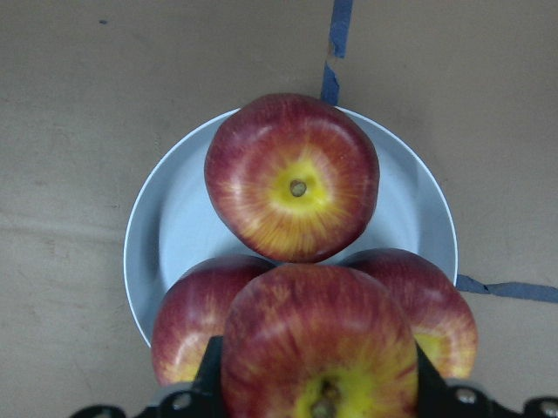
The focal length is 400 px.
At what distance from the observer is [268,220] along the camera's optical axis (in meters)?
0.162

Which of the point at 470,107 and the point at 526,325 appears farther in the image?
the point at 526,325

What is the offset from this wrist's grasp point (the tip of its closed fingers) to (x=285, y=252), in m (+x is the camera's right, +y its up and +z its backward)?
(-0.010, 0.041, -0.007)

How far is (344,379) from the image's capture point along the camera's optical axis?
11.2 centimetres

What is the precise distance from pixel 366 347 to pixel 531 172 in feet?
0.583

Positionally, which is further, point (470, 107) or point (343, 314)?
point (470, 107)

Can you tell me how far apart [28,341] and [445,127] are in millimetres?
283

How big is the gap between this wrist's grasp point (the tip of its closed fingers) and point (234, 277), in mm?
53

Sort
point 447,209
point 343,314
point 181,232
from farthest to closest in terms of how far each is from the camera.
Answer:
point 181,232 → point 447,209 → point 343,314

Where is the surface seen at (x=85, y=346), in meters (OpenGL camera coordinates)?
(-0.125, -0.088, -0.251)

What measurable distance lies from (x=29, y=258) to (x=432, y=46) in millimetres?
263

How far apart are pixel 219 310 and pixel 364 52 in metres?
0.154

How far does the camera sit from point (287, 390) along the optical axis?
111 millimetres

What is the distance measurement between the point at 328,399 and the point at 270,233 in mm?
69

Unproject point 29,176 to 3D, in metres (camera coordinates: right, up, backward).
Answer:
(-0.148, 0.017, -0.232)

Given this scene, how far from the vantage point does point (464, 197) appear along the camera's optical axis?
23.3cm

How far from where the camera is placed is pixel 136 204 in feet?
0.707

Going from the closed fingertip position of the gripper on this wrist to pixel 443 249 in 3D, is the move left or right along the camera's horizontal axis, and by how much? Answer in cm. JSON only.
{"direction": "right", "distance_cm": 7.6}

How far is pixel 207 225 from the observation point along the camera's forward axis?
23.1 centimetres

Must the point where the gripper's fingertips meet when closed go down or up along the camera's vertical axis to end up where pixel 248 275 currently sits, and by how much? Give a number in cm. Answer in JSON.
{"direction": "up", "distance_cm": 2.7}

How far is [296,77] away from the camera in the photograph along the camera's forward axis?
0.221 meters

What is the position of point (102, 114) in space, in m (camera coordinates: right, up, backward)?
(-0.102, 0.052, -0.226)

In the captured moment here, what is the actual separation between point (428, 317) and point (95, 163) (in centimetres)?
19.3

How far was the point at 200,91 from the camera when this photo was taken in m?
0.223

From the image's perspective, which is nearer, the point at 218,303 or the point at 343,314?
the point at 343,314

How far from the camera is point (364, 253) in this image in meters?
0.198

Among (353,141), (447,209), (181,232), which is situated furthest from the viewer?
(181,232)
